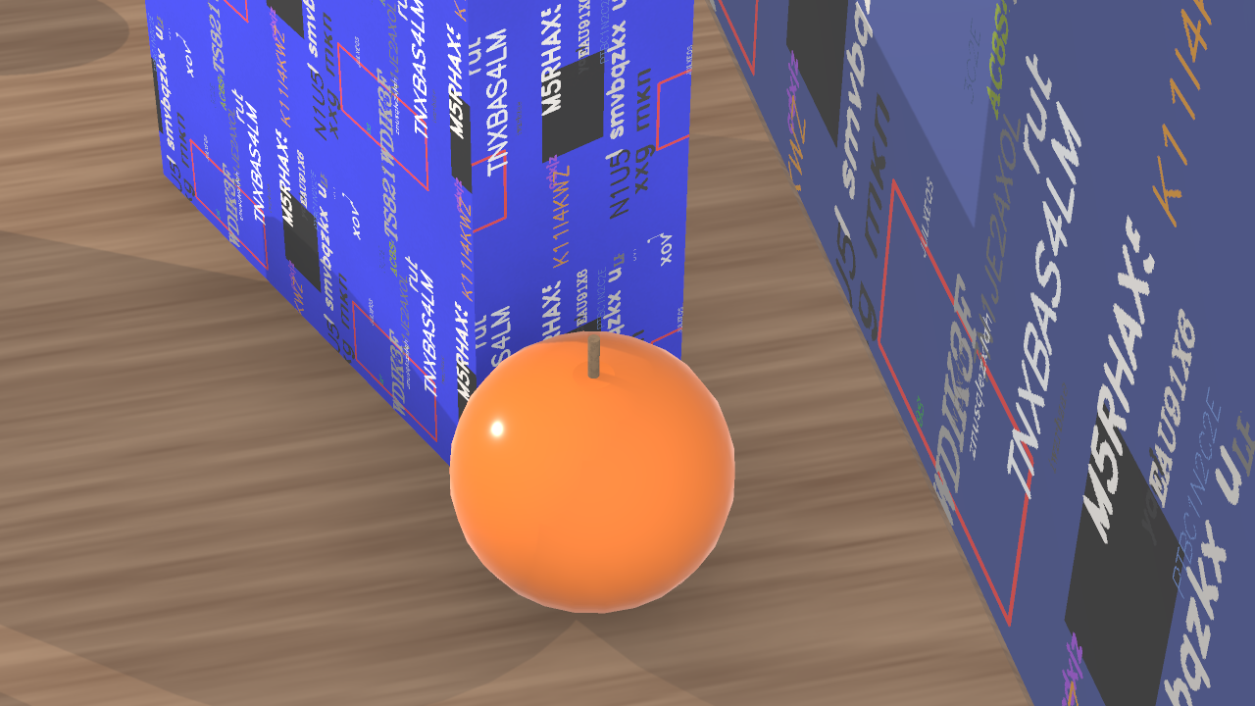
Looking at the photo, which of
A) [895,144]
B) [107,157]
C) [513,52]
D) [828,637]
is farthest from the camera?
[895,144]

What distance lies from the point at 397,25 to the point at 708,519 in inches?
4.78

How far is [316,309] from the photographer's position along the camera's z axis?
0.743 metres

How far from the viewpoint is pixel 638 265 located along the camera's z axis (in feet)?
2.280

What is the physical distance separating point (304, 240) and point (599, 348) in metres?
0.111

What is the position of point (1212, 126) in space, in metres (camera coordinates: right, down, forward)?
(0.121, -0.047, 0.647)

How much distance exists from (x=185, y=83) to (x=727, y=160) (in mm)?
140

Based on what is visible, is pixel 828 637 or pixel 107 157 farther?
pixel 107 157

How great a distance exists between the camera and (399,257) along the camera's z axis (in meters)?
0.691

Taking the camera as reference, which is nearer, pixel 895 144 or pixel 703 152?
pixel 703 152

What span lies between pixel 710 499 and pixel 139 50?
9.94 inches

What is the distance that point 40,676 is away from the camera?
2.184 feet

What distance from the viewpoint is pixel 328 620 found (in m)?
0.679

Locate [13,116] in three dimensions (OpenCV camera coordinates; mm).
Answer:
(-158, -61, 808)

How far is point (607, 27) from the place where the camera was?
0.645 meters

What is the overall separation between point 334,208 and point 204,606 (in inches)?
3.77

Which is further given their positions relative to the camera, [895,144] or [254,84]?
[895,144]

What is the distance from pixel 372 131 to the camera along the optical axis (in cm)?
67.7

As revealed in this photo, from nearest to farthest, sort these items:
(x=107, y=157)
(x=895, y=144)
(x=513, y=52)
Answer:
(x=513, y=52)
(x=107, y=157)
(x=895, y=144)

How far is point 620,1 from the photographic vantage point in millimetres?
642

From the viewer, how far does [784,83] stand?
3.214ft

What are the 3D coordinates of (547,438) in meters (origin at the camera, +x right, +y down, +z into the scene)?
(-0.016, 0.018, 0.646)
